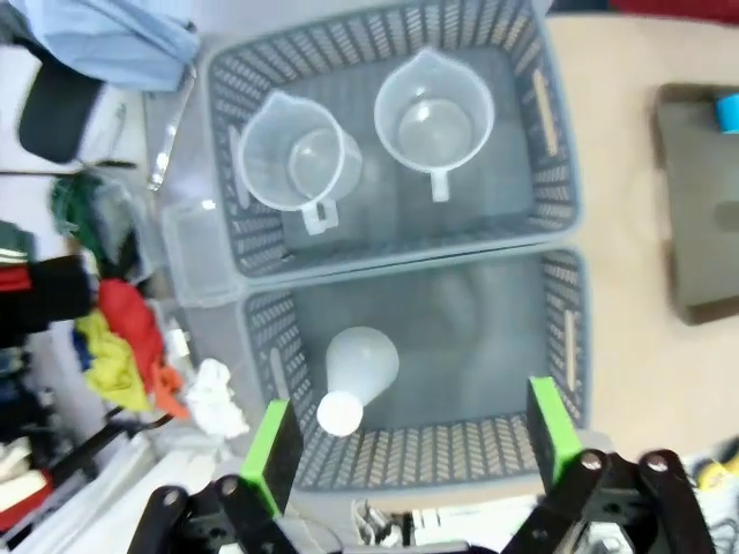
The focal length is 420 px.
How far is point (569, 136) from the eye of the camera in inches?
11.78

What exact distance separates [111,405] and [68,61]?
1.392 m

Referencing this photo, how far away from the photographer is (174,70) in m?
1.221

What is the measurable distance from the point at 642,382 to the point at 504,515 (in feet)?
1.225

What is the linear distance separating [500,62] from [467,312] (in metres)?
0.281

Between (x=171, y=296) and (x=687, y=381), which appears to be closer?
(x=687, y=381)

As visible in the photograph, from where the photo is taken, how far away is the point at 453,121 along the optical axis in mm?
420

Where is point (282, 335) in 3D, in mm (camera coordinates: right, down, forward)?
(-98, 54, 439)

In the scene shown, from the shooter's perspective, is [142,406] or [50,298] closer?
[50,298]

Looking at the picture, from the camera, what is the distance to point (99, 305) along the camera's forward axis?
1.321m

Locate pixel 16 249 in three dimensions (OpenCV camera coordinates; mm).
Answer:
(-892, -86, 772)

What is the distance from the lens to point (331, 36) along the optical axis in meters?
0.339

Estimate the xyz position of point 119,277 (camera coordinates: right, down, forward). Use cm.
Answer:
(-94.1, -2.5, 135.7)

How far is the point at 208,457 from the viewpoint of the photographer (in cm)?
156.3

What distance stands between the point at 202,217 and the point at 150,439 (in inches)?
41.83

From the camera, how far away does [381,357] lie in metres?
0.436

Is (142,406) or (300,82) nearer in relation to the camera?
(300,82)

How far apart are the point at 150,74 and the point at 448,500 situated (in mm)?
1439

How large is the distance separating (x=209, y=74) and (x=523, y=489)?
2.006 ft

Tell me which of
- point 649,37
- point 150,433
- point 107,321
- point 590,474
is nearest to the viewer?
point 590,474

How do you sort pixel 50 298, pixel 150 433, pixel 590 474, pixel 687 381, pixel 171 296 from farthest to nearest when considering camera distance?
pixel 150 433
pixel 171 296
pixel 50 298
pixel 687 381
pixel 590 474

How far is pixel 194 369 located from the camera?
1496mm

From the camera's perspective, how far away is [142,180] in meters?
1.450
